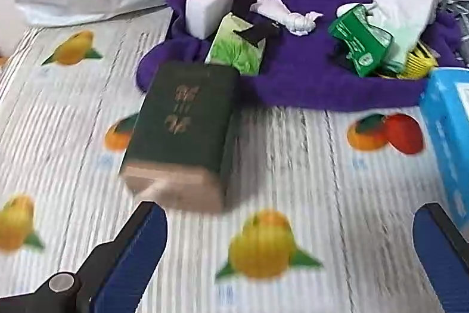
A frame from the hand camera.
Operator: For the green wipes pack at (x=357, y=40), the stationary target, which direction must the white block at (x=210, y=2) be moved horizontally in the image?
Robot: right
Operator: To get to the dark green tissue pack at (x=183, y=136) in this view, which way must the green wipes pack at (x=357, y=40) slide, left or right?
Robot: left
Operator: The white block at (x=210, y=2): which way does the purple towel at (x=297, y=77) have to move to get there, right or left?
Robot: left
